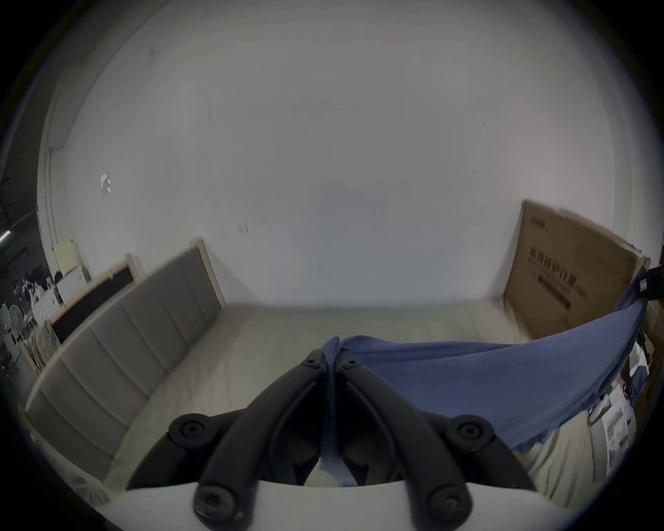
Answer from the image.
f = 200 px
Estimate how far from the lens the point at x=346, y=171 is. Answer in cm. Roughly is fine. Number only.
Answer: 66
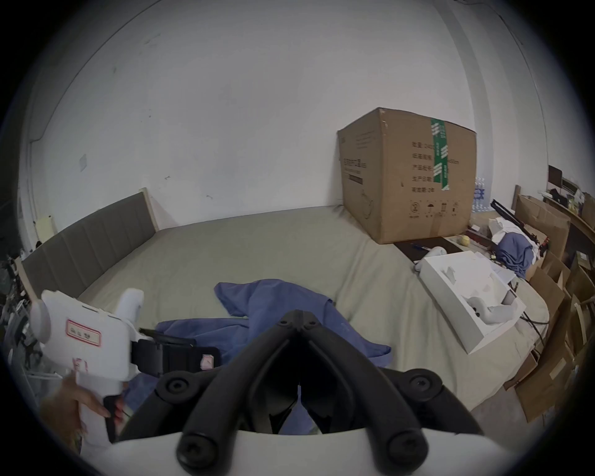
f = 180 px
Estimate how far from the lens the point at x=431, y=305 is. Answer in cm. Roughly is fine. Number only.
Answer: 33
